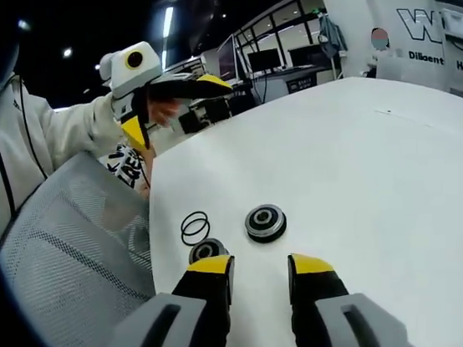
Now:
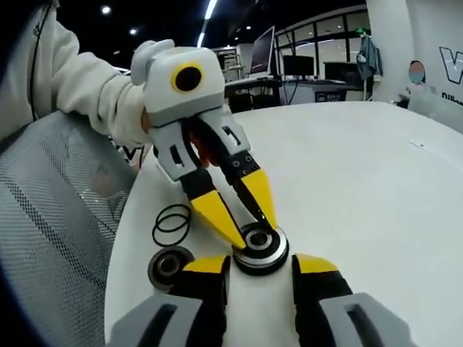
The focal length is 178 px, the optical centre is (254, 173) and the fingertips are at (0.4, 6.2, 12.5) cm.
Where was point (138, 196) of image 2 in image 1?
[158, 213]
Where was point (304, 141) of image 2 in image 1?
[282, 135]
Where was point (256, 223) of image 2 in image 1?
[257, 208]
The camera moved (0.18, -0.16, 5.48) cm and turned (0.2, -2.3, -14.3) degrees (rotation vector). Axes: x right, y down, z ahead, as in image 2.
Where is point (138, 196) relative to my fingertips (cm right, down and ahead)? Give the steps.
In image 1: (158, 213)
Lens distortion: too large to triangulate
Depth by eye: about 22.1 cm
Right of the camera: about -17.1 cm
Down from the camera: about 3.5 cm
Offset = (right, down, depth) - fingertips = (-17.1, 3.5, 22.1) - (0.4, 6.2, 12.5) = (-17.5, -2.7, 9.6) cm
Is that point where the fingertips would close? no
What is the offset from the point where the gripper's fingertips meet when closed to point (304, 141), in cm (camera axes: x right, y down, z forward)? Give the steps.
In image 1: (282, 135)
Lens distortion: small
Corrected for the turn = (282, 135) rotated by (-0.2, 2.3, 14.3) degrees = (298, 144)
Disparity in x = 298 - 304 = -6 px, too small to triangulate
Depth by eye: about 32.5 cm
Right of the camera: about 9.6 cm
Down from the camera: about -6.1 cm
Offset = (right, down, depth) - fingertips = (9.6, -6.1, 32.5) - (0.4, 6.2, 12.5) = (9.2, -12.3, 20.0) cm
Is that point where the fingertips would close? no
